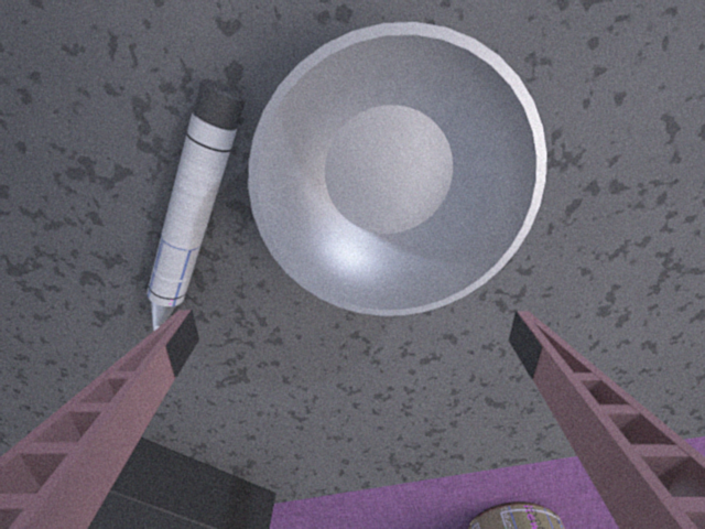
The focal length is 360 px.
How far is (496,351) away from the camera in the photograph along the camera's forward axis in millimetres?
206

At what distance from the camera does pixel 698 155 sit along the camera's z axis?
0.153m

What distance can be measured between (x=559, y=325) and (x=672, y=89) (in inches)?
4.61

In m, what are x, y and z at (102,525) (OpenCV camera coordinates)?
(-0.161, 0.169, 0.232)

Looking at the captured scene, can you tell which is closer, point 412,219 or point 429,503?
point 412,219

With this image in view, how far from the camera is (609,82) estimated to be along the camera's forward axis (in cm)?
14.1

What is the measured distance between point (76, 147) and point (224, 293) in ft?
0.298

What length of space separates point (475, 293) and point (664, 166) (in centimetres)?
9.7

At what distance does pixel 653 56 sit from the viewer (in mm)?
136

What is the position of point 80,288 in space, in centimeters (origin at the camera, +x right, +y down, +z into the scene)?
(-14.3, 1.3, 18.9)

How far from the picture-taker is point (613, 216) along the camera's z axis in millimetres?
167

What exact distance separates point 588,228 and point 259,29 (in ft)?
0.547

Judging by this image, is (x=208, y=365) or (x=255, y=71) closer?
(x=255, y=71)

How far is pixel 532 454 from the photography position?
250mm

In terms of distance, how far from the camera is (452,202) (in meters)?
0.158

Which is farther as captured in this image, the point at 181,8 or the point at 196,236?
the point at 196,236

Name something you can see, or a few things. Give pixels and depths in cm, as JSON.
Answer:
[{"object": "bowl", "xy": [397, 169], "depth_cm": 15.4}, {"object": "box", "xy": [181, 495], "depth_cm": 23.5}, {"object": "marker", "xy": [194, 194], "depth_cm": 14.7}]

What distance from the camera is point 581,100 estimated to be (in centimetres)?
14.4
